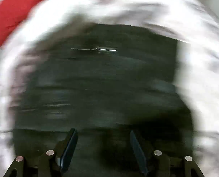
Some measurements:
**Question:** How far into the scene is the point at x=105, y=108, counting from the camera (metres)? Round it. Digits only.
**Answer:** 0.19

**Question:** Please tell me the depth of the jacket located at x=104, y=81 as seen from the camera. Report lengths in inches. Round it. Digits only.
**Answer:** 8

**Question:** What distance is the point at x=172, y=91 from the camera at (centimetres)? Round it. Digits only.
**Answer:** 19

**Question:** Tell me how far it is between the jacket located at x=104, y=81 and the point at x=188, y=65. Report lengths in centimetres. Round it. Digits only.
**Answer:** 19

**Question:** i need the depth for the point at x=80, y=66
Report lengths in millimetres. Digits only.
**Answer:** 228

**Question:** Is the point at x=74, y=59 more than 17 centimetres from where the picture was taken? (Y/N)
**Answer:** Y

